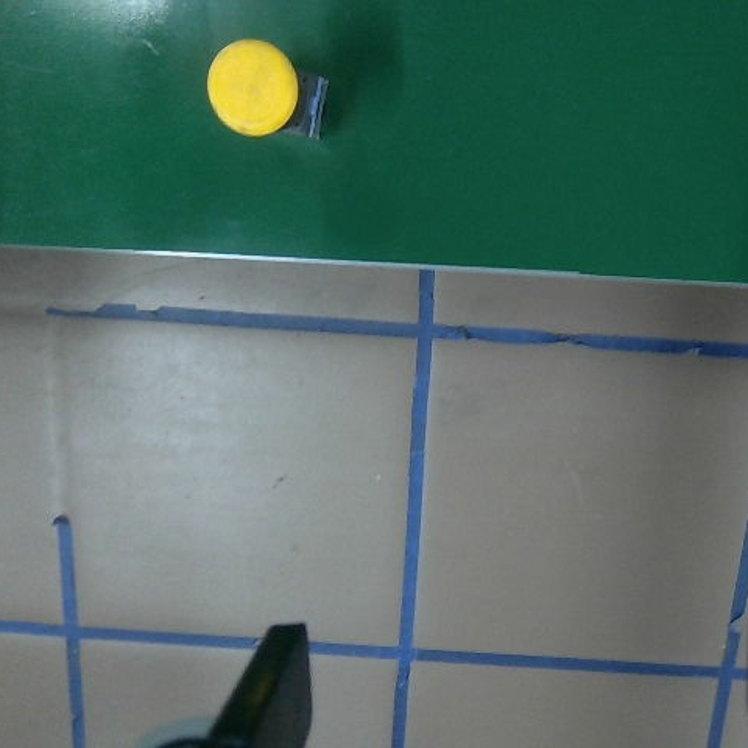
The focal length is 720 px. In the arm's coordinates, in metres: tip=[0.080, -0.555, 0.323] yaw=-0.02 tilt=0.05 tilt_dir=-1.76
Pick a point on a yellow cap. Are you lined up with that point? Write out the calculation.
Yellow cap: at (254, 86)
Going straight down, the gripper lands at: (493, 381)
Gap right in the picture ≈ -0.111 m
Gap up in the picture ≈ 0.163 m
Picture right, in the arm's axes = (cos(yaw), sin(yaw)) = (cos(-0.02), sin(-0.02)) = (1.000, -0.020)
Picture up, in the arm's axes = (-sin(yaw), cos(yaw)) = (0.020, 1.000)
Move = gap right * picture right + gap up * picture up = -0.111 * (1.000, -0.020) + 0.163 * (0.020, 1.000) = (-0.108, 0.165) m
New position = tip + move = (0.080, -0.555) + (-0.108, 0.165) = (-0.028, -0.390) m
Distance to move = sqrt((-0.108)^2 + 0.165^2) = 0.197 m
Lined up (within 0.02 m)? 0.197 >= 0.02, so no
